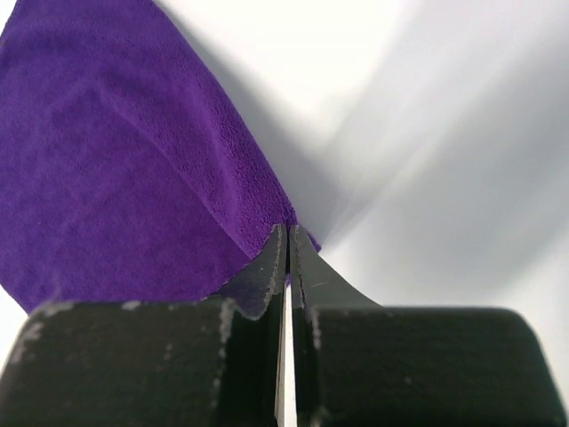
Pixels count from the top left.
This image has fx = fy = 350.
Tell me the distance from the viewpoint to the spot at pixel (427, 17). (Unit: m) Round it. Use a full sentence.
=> The distance between the lens and the spot at pixel (427, 17) is 0.18 meters.
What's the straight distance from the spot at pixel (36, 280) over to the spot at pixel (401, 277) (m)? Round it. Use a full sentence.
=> distance from the spot at pixel (36, 280) to the spot at pixel (401, 277) is roughly 0.29 meters
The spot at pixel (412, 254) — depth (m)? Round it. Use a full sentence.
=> In this image, the depth of the spot at pixel (412, 254) is roughly 0.19 meters.
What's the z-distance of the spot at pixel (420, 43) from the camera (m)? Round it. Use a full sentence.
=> Judging by eye, the spot at pixel (420, 43) is 0.18 meters from the camera.
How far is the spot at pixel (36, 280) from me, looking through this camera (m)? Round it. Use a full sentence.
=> The range from the camera to the spot at pixel (36, 280) is 0.29 meters.
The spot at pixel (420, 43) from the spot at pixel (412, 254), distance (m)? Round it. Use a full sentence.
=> Measured point to point, the spot at pixel (420, 43) and the spot at pixel (412, 254) are 0.11 meters apart.
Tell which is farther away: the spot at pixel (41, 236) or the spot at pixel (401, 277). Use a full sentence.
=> Of the spot at pixel (41, 236) and the spot at pixel (401, 277), the one with the larger depth is the spot at pixel (41, 236).
